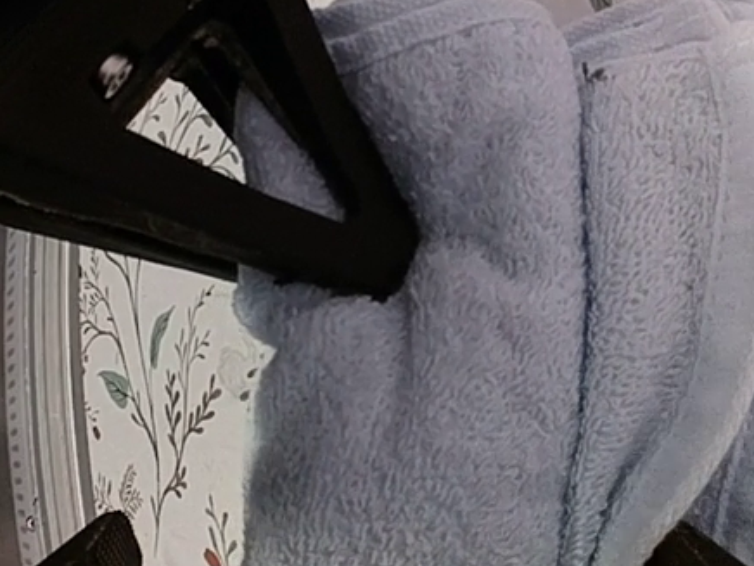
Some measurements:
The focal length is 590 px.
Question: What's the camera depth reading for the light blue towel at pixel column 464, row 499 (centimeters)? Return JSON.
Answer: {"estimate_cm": 8.4}

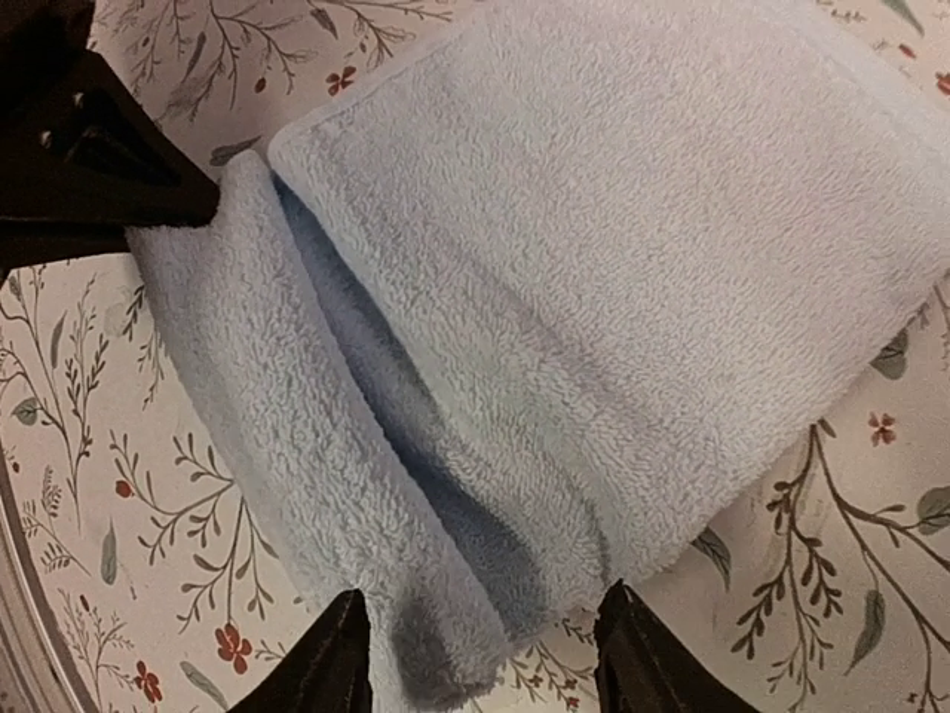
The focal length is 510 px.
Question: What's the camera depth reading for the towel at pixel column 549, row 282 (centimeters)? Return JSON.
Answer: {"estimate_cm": 13.6}

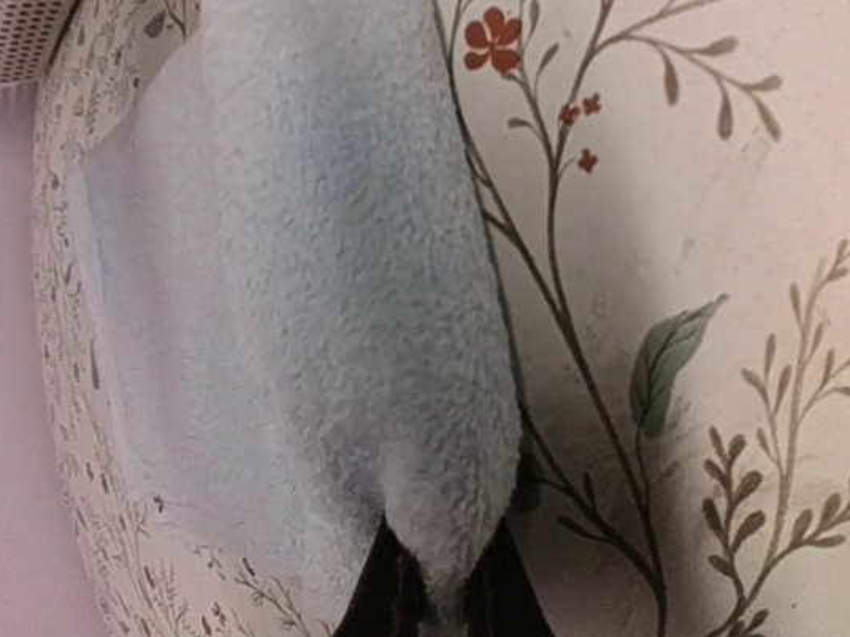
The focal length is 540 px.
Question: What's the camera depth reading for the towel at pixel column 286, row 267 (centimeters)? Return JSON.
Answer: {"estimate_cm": 12.0}

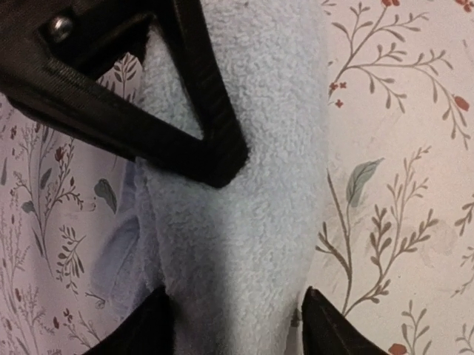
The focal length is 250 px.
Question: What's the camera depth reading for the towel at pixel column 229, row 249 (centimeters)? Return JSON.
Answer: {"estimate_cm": 8.2}

